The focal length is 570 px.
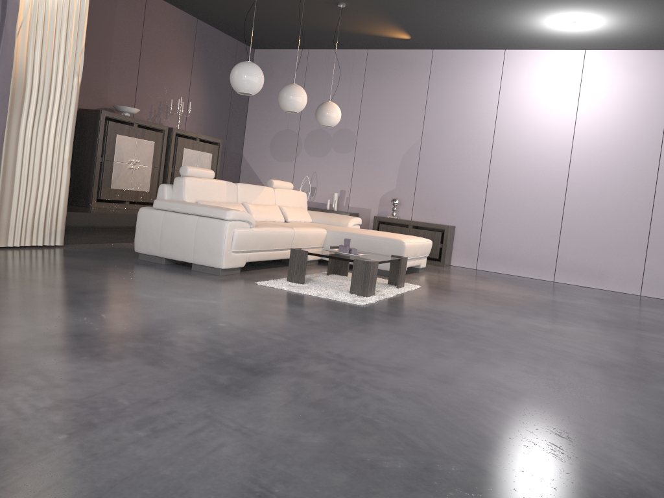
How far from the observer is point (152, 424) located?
1.66 m

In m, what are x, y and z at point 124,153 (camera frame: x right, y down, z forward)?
(-2.39, -0.77, 6.60)

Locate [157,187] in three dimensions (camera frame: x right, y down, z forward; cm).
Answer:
(-219, -41, 721)

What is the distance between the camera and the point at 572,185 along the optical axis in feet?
24.2

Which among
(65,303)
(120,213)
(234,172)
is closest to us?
(65,303)

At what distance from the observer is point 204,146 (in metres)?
7.91

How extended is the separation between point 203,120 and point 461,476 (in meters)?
7.58

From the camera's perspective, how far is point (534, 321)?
4207mm

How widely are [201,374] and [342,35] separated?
672 cm

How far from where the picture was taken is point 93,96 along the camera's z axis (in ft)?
21.7

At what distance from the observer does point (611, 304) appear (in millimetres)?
5821

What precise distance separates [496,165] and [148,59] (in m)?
4.76

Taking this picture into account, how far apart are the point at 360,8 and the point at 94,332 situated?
541 cm

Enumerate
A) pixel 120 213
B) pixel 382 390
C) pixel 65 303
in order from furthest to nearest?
pixel 120 213 > pixel 65 303 > pixel 382 390

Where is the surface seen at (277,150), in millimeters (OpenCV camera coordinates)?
(-866, -1118, 9189)

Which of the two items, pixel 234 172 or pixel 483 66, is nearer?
pixel 483 66

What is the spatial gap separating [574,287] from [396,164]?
2.92 metres

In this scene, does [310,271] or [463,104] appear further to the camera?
[463,104]

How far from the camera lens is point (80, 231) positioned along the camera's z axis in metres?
5.45

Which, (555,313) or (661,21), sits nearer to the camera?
(555,313)

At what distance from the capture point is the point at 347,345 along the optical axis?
2.84 metres

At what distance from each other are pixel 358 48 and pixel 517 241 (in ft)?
12.0

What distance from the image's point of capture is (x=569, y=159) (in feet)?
24.3
